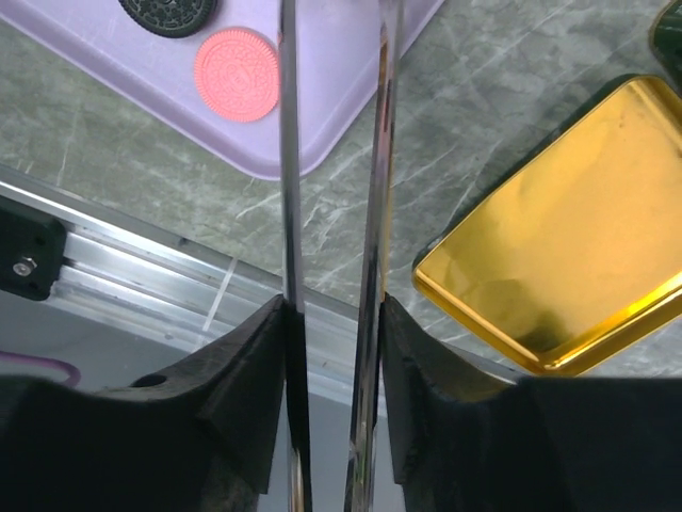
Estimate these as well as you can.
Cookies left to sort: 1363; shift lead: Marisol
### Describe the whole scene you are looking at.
I'm looking down at a grey-green marbled surface with a light purple tray holding a black cookie and a pink one, and a shiny gold tray off to the right. A metal rail runs along the edge of the surface, with a black bracket on the left. My gripper's two long, thin metal fingers reach up through the middle of the view.

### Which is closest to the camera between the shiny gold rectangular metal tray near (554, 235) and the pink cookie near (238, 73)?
The pink cookie

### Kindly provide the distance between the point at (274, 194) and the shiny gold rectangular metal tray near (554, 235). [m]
0.183m

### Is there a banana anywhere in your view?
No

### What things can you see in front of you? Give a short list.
Two round cookies, a purple tray, a gold tray, a metal rail, gripper fingers

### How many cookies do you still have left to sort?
1363 cookies

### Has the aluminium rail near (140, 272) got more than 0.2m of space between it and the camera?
Yes

